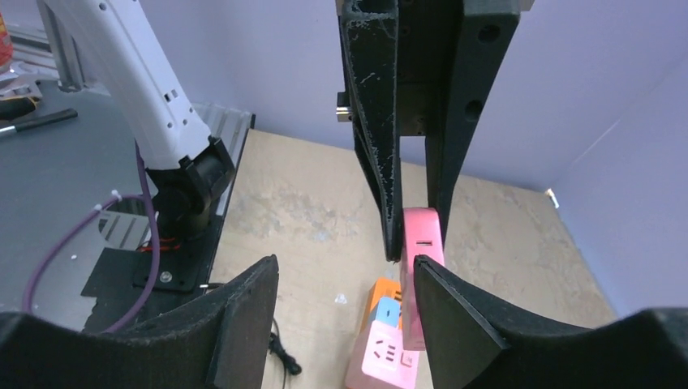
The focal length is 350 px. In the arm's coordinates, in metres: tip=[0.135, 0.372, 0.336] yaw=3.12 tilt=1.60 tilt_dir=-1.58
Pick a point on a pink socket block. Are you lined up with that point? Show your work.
Pink socket block: at (421, 219)
Going straight down, the gripper lands: below the image
Gap right in the image: about 0.034 m
Gap up in the image: about 0.027 m
Image right, in the arm's axes = (cos(yaw), sin(yaw)) = (cos(3.12), sin(3.12)) = (-1.000, 0.022)
Image up, in the arm's axes = (-sin(yaw), cos(yaw)) = (-0.022, -1.000)
Move = gap right * image right + gap up * image up = 0.034 * (-1.000, 0.022) + 0.027 * (-0.022, -1.000) = (-0.035, -0.026) m
New position = tip + move = (0.135, 0.372) + (-0.035, -0.026) = (0.100, 0.346) m
Distance to move = sqrt((-0.035)^2 + (-0.026)^2) = 0.044 m
Lined up (within 0.02 m)? 0.044 >= 0.02, so no
